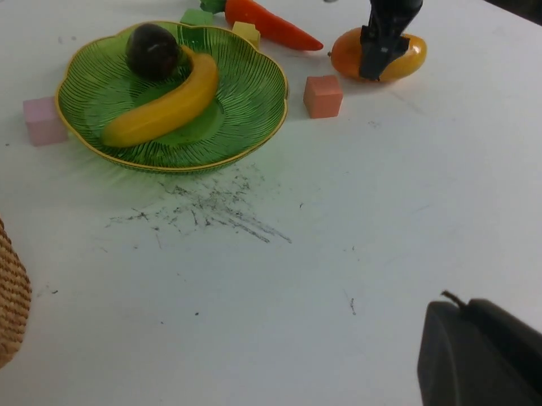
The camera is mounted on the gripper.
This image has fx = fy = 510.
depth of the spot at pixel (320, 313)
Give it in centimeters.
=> 45.7
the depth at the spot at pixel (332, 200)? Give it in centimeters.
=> 53.8
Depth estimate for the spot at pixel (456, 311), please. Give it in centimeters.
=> 10.7
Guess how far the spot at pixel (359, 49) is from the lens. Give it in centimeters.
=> 61.4
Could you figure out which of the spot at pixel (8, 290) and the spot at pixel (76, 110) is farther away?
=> spot at pixel (76, 110)
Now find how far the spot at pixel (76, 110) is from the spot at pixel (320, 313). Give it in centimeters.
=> 33.1
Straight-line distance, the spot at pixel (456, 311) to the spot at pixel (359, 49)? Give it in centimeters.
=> 55.2
